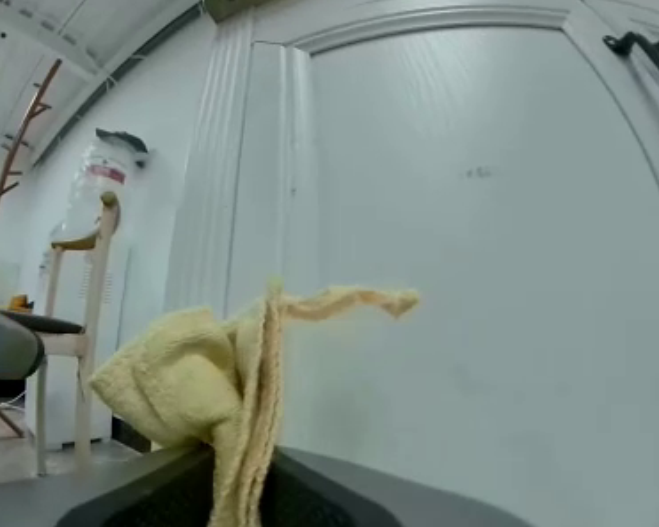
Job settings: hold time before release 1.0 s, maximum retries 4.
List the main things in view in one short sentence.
A yellow cloth, a large white door with a dark handle, and a wooden chair are in view.

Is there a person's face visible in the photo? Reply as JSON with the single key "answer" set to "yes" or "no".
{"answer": "no"}

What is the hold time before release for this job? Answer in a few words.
1.0 s

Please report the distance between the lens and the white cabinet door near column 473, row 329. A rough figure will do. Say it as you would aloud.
Eleven centimetres.

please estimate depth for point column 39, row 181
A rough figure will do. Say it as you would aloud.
Two hundred six centimetres.

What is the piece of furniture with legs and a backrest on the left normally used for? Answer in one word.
Sitting

